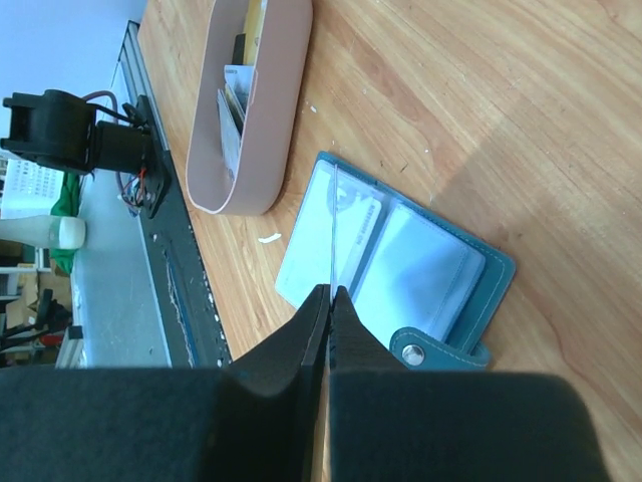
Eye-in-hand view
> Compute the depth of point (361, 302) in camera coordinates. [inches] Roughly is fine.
10 in
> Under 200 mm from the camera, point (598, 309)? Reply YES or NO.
YES
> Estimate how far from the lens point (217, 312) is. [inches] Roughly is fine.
17 in
